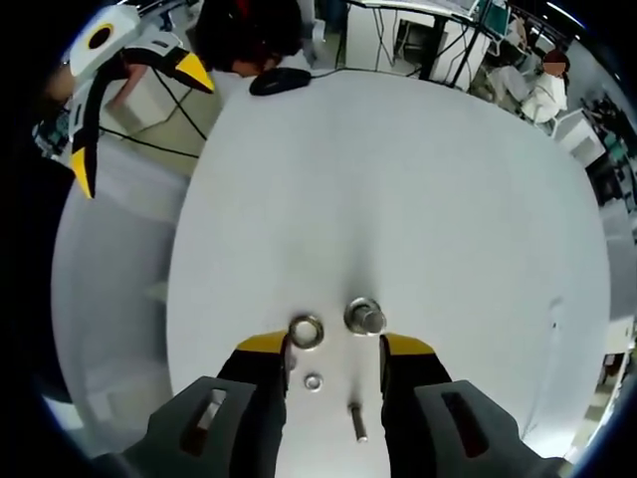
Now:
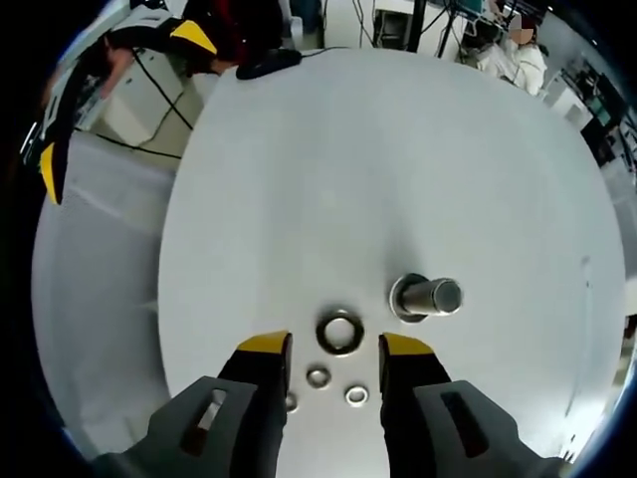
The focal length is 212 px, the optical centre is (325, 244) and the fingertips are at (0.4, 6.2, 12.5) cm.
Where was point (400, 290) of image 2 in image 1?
[353, 309]
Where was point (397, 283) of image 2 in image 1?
[352, 303]
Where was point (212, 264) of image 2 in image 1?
[216, 269]
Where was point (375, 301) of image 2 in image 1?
[335, 313]
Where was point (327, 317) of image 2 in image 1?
[296, 320]
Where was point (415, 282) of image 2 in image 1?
[366, 305]
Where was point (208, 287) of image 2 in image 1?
[211, 288]
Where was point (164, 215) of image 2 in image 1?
[178, 218]
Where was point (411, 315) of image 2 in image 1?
[359, 329]
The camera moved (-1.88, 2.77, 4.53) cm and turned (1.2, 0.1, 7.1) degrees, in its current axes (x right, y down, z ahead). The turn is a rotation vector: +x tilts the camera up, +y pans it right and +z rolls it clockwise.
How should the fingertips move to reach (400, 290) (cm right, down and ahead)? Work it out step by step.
Same point in image 1: (353, 309)
Lens distortion: small
Corrected for the turn = (353, 309) rotated by (-1.2, -0.1, -7.1) degrees = (361, 310)
Disparity in x = 361 - 400 = -39 px
Pixels from centre = 361 - 325 = 36 px
Depth = (focal length * move right - pixels from centre * move ahead) / disparity = (212 * (-1.88) - 36 * 4.53) / (-39) = (-398.56 - 163.08) / (-39) = -561.64 / (-39) = 14.4 cm
Right of the camera ≈ 5.4 cm
Down from the camera ≈ 3.3 cm
Offset = (right, down, depth) - fingertips = (5.4, 3.3, 14.4) - (0.4, 6.2, 12.5) = (5.0, -2.9, 1.9) cm
Between the fingers? no
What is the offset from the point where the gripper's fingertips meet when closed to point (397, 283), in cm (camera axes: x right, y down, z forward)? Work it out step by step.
Same point in image 1: (352, 303)
Lens distortion: small
Corrected for the turn = (352, 303) rotated by (-1.2, -0.1, -7.1) degrees = (359, 304)
Disparity in x = 359 - 397 = -38 px
Pixels from centre = 359 - 325 = 34 px
Depth = (focal length * move right - pixels from centre * move ahead) / disparity = (212 * (-1.88) - 34 * 4.53) / (-38) = (-398.56 - 154.02) / (-38) = -552.58 / (-38) = 14.5 cm
Right of the camera ≈ 5.2 cm
Down from the camera ≈ 2.8 cm
Offset = (right, down, depth) - fingertips = (5.2, 2.8, 14.5) - (0.4, 6.2, 12.5) = (4.8, -3.4, 2.0) cm
Between the fingers? no
